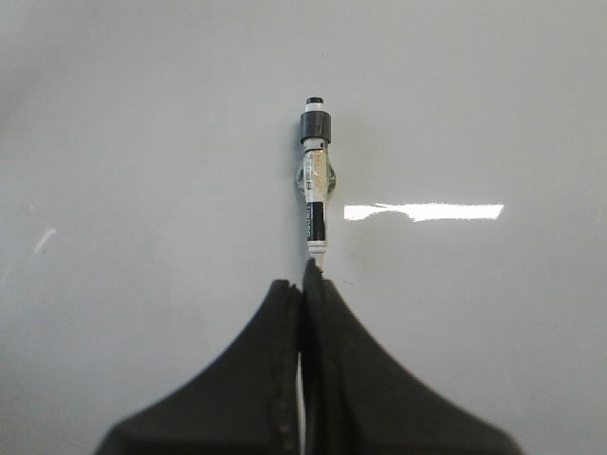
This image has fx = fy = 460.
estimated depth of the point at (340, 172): 36.6 cm
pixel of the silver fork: not in this picture
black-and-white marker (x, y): (317, 190)
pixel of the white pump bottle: no white pump bottle in view
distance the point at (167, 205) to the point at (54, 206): 8.9 cm
